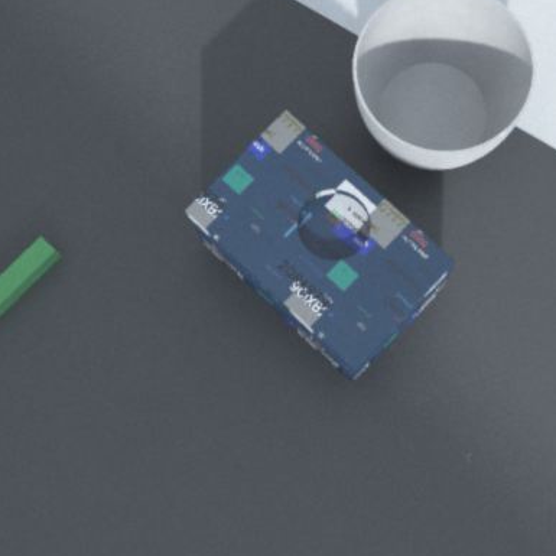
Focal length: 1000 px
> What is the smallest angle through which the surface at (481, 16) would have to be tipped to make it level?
84 degrees
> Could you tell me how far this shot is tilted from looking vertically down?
12 degrees
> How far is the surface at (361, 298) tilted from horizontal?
0 degrees
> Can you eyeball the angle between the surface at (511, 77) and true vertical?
12 degrees
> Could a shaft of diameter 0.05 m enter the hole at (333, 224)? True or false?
False
